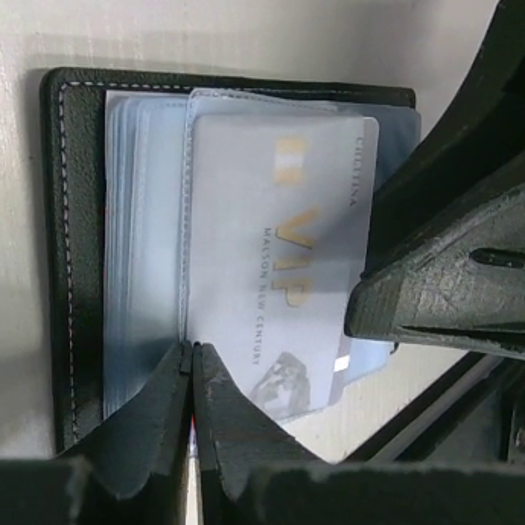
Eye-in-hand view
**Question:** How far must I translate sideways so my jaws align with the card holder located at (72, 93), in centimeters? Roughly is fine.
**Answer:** 2 cm to the left.

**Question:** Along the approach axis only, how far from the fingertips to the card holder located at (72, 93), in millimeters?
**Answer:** 25 mm.

